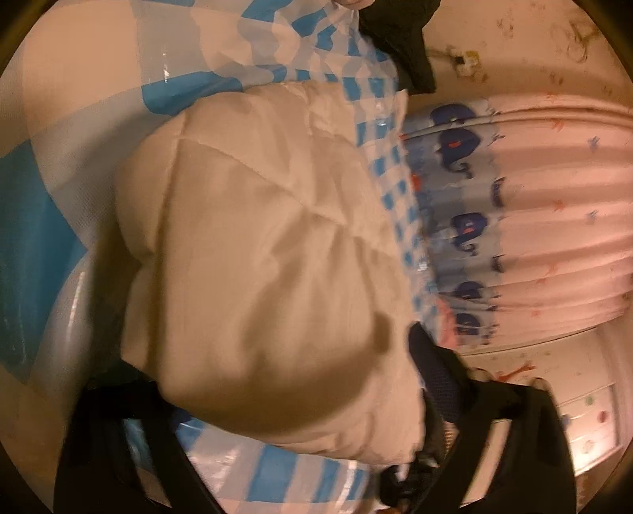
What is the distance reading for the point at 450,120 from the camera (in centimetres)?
77.7

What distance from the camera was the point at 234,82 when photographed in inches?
5.00

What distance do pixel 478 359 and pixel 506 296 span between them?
0.764 metres

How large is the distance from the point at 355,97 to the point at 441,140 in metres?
0.671

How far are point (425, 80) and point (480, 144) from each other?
0.424 m

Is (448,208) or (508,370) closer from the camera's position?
(448,208)

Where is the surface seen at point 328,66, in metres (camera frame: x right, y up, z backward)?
(0.025, 0.324, -0.320)

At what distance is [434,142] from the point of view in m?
0.890

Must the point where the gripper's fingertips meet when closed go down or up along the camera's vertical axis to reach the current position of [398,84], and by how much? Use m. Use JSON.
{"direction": "up", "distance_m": 0.548}

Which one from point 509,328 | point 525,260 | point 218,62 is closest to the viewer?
point 218,62

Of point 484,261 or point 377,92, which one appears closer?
point 377,92

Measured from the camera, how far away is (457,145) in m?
0.862

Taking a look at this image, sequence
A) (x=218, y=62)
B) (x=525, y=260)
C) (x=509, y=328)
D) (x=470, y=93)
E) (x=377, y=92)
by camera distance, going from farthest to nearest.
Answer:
(x=509, y=328) > (x=525, y=260) > (x=470, y=93) > (x=377, y=92) > (x=218, y=62)

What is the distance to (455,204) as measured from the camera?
3.350 ft

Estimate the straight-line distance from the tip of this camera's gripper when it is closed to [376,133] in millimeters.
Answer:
552

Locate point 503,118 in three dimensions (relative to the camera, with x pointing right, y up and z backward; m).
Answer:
(0.806, 0.597, -0.679)

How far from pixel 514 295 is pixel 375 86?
1.484 m

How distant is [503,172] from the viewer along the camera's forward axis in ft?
2.764

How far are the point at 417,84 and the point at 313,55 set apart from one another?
606 mm

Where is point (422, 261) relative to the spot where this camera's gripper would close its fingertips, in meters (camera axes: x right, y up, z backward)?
(0.424, 0.026, -0.768)

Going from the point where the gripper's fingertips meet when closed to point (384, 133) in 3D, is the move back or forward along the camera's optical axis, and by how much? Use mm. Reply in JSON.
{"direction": "forward", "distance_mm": 444}

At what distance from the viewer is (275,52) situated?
16.8 cm

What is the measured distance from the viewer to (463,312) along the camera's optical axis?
55.14 inches

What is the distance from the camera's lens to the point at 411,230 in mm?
806

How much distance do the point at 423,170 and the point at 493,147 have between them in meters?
0.378

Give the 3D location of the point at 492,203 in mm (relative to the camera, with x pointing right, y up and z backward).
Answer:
(870, 272, -944)

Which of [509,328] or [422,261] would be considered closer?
[422,261]
